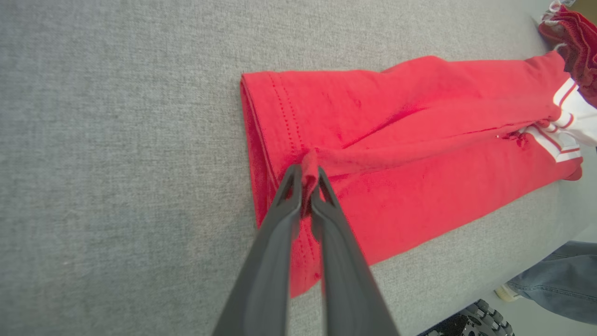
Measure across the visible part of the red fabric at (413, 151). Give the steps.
Actual span ≈ 14.0 cm
Endpoints: (405, 62), (422, 242)
Span in the image = √((422 - 405)² + (242 - 62)²) = 181 px
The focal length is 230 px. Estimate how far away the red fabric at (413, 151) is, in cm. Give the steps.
Distance = focal length · actual span / span in the image = 230 · 14.0 / 181 = 17.8 cm
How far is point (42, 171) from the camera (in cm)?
9.1
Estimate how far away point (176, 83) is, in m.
0.12
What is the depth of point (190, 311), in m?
0.11
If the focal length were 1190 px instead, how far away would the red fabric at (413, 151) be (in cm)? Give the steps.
Distance = focal length · actual span / span in the image = 1190 · 14.0 / 181 = 92.0 cm
